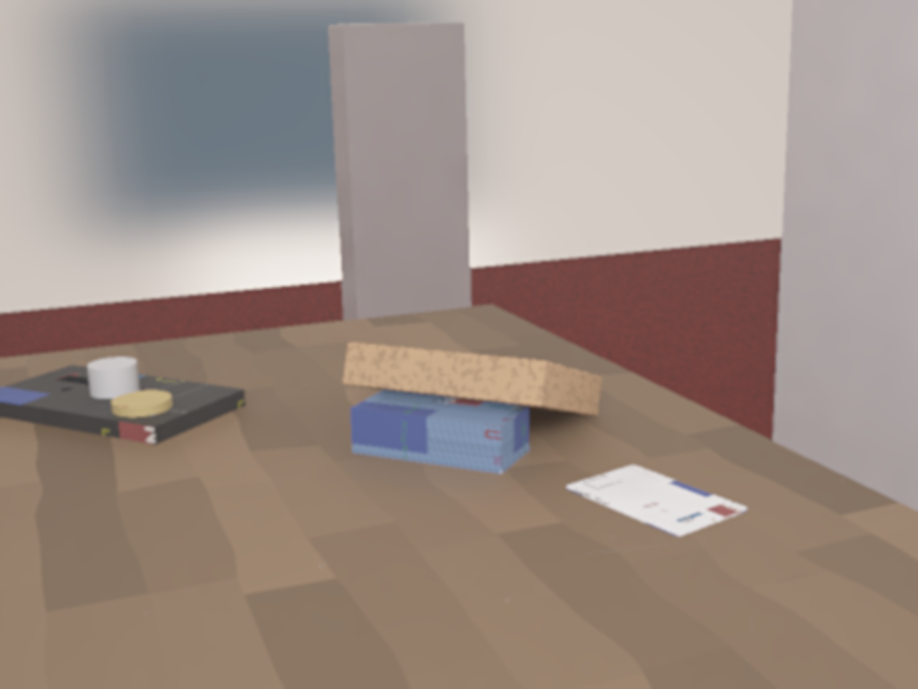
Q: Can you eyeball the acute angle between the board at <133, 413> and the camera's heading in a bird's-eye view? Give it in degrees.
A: about 62 degrees
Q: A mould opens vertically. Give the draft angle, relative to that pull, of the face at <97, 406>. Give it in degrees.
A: about 88 degrees
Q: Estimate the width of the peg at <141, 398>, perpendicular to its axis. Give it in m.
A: about 0.039 meters
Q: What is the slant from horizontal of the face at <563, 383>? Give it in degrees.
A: about 90 degrees
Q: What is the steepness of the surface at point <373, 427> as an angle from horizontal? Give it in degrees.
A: about 90 degrees
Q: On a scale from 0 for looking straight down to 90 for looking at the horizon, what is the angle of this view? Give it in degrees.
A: about 76 degrees
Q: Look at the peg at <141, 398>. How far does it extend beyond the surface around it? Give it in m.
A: about 0.006 meters
